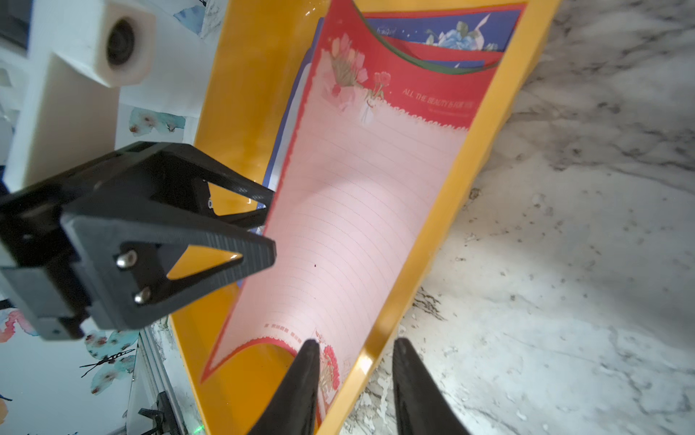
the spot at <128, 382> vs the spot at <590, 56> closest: spot at <590, 56>
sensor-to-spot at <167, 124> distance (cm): 50.7
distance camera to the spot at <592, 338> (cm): 11.4
